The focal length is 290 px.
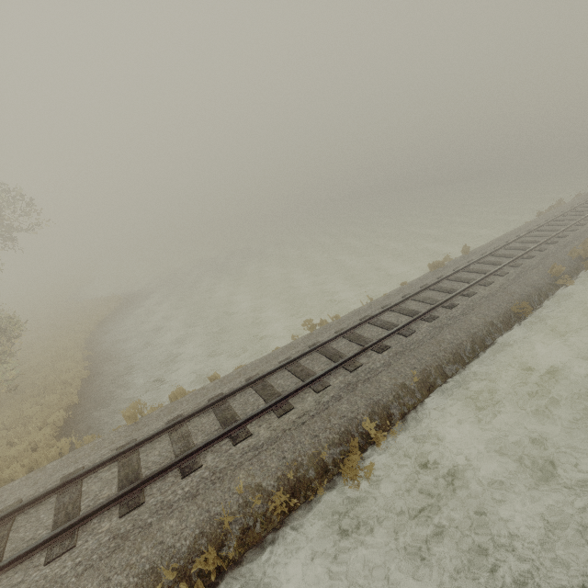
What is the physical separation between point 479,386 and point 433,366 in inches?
65.5

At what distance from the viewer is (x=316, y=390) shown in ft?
30.2

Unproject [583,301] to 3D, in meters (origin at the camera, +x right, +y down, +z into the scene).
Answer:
(12.77, 0.34, 12.95)

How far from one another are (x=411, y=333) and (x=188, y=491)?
8676mm

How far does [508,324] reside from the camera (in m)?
11.4

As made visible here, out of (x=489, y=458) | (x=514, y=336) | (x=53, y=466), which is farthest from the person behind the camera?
(x=514, y=336)

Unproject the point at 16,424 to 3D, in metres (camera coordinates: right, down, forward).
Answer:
(-11.23, 5.29, 11.88)

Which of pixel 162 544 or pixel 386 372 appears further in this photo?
pixel 386 372

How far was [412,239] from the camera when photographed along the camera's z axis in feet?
96.9

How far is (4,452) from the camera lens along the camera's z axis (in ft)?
33.2

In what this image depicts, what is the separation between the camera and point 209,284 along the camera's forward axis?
28141 mm

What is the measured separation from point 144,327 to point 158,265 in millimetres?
29144

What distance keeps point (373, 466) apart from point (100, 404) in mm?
11529

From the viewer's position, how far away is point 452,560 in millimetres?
5570

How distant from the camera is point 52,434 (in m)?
11.2

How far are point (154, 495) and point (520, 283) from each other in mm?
15982

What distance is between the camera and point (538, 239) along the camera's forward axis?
58.8 ft

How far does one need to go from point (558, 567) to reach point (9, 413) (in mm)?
18193

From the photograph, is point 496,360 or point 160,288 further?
point 160,288

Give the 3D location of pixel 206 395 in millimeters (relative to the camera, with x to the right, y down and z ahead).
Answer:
(-3136, 3628, 10508)

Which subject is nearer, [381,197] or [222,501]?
[222,501]

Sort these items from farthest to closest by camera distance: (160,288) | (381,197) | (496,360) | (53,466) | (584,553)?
(381,197) > (160,288) > (496,360) > (53,466) > (584,553)
